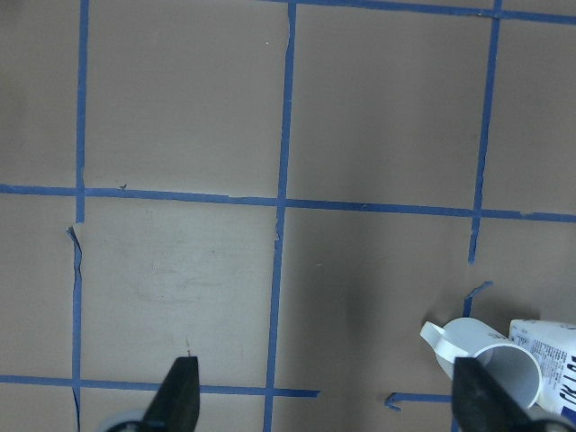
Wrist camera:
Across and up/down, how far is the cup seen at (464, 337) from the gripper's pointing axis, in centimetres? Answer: right: 18.1, down: 11.1
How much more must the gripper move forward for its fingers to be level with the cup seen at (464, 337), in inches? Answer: 11.7
